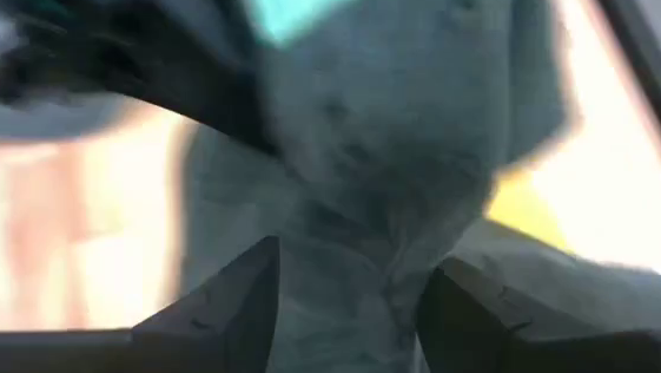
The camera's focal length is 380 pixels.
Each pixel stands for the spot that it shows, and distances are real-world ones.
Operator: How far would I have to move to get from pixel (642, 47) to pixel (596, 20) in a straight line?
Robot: Roughly 4.9 centimetres in a straight line.
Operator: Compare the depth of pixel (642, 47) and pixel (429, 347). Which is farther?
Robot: Pixel (642, 47) is more distant.
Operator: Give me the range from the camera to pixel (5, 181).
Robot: Approximately 30.4 centimetres.
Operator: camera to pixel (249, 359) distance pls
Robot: It's roughly 7.0 centimetres from the lens.
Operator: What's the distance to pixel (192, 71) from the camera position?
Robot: Somewhere near 11.8 centimetres.
